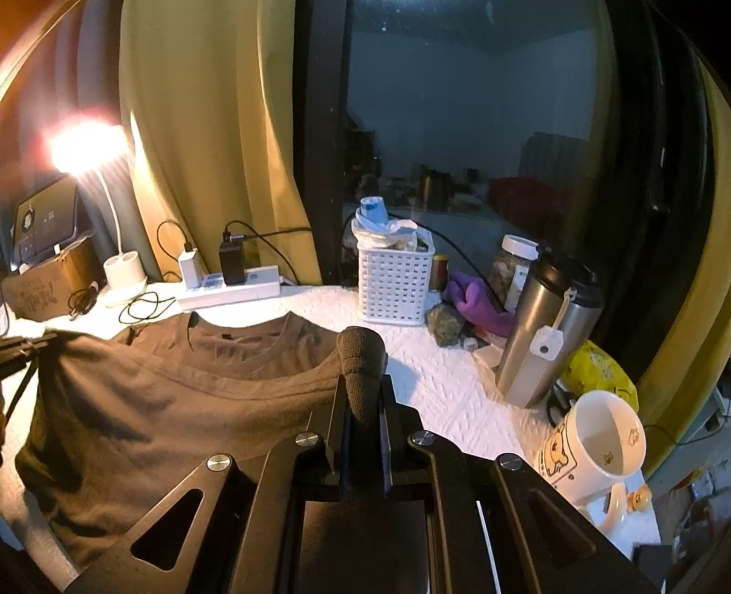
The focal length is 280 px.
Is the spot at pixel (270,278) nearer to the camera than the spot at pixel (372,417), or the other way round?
the spot at pixel (372,417)
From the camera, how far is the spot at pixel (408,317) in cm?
about 39.3 centimeters
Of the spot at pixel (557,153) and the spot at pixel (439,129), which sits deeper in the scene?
the spot at pixel (557,153)
